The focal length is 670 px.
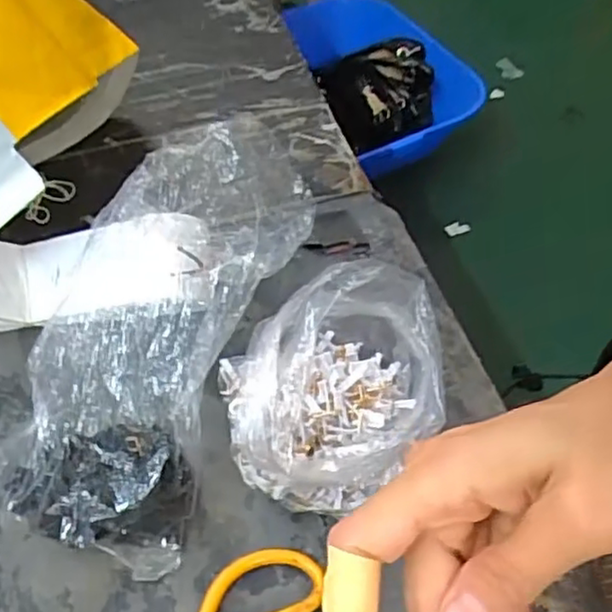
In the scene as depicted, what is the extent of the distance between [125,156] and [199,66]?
144 mm

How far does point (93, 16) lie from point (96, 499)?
16.27 inches

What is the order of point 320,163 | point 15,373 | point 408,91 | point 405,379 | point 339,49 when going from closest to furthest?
point 405,379 < point 15,373 < point 320,163 < point 408,91 < point 339,49

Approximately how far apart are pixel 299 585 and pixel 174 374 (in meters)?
0.162

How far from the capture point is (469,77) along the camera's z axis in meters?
1.553

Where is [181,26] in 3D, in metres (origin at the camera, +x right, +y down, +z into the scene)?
(-0.146, -0.322, 0.793)

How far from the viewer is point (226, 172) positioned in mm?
463

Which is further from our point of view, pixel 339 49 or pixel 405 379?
pixel 339 49

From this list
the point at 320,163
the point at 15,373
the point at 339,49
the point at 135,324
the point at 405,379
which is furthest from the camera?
the point at 339,49

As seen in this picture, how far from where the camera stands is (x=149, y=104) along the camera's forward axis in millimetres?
704

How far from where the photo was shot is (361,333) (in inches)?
19.05

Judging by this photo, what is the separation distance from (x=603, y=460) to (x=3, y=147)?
0.442m

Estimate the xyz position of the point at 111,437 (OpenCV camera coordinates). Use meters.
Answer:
(-0.124, 0.084, 0.411)

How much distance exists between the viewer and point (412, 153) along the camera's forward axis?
1529 mm

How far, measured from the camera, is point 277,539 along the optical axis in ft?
1.485

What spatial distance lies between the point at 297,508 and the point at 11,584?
202 mm

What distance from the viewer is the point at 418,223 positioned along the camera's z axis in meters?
1.653

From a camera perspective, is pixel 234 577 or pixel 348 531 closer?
pixel 348 531

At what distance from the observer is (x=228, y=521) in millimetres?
457

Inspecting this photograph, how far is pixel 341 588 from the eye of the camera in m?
0.207

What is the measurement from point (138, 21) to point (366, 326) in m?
0.523

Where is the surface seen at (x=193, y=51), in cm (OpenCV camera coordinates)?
(-12.7, -27.9, 75.3)

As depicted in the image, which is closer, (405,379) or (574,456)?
(574,456)
